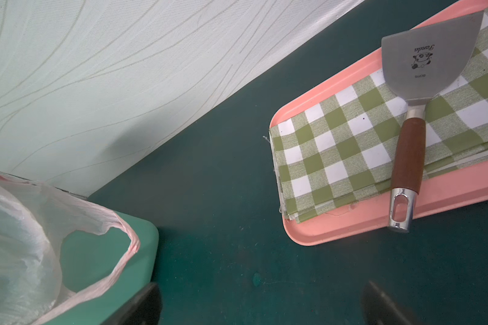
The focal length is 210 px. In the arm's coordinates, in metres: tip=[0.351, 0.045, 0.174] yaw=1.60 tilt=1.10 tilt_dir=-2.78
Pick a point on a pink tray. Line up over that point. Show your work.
Pink tray: pixel (354, 218)
Where the gripper would land: (346, 303)
Error right in the picture: about 0.026 m
Error up in the picture: about 0.077 m
Picture right, in the arm's axes = (cos(yaw), sin(yaw)) = (cos(1.60), sin(1.60)) = (-0.029, 1.000)
Picture up, in the arm's axes = (-sin(yaw), cos(yaw)) = (-1.000, -0.029)
Move = error right * picture right + error up * picture up = 0.026 * (-0.029, 1.000) + 0.077 * (-1.000, -0.029) = (-0.078, 0.024) m
Target = tip + move = (0.351, 0.045) + (-0.078, 0.024) = (0.273, 0.069) m
Length of the move = sqrt((-0.078)^2 + 0.024^2) = 0.082 m
Already lined up (within 0.02 m)? 0.082 >= 0.02, so no
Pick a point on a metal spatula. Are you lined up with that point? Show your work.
Metal spatula: pixel (415, 63)
Where the gripper would land: (346, 303)
Error right in the picture: about 0.133 m
Error up in the picture: about 0.228 m
Picture right, in the arm's axes = (cos(yaw), sin(yaw)) = (cos(1.60), sin(1.60)) = (-0.029, 1.000)
Picture up, in the arm's axes = (-sin(yaw), cos(yaw)) = (-1.000, -0.029)
Move = error right * picture right + error up * picture up = 0.133 * (-0.029, 1.000) + 0.228 * (-1.000, -0.029) = (-0.232, 0.126) m
Target = tip + move = (0.351, 0.045) + (-0.232, 0.126) = (0.119, 0.171) m
Length of the move = sqrt((-0.232)^2 + 0.126^2) = 0.264 m
Lined up (within 0.02 m)? 0.264 >= 0.02, so no
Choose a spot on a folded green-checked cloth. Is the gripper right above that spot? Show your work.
Folded green-checked cloth: pixel (339, 139)
Where the gripper would land: (346, 303)
Error right in the picture: about 0.030 m (measured in the arm's xy plane; from this camera angle, the point appears left of the landing spot)
Error up in the picture: about 0.179 m
Picture right, in the arm's axes = (cos(yaw), sin(yaw)) = (cos(1.60), sin(1.60)) = (-0.029, 1.000)
Picture up, in the arm's axes = (-sin(yaw), cos(yaw)) = (-1.000, -0.029)
Move = error right * picture right + error up * picture up = 0.030 * (-0.029, 1.000) + 0.179 * (-1.000, -0.029) = (-0.180, 0.025) m
Target = tip + move = (0.351, 0.045) + (-0.180, 0.025) = (0.171, 0.070) m
Length of the move = sqrt((-0.180)^2 + 0.025^2) = 0.182 m
Lined up (within 0.02 m)? 0.182 >= 0.02, so no
